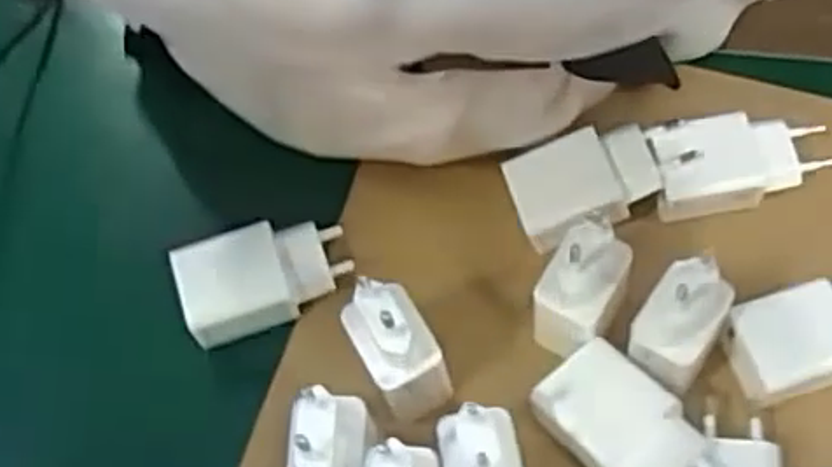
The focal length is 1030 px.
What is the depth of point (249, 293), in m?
0.433
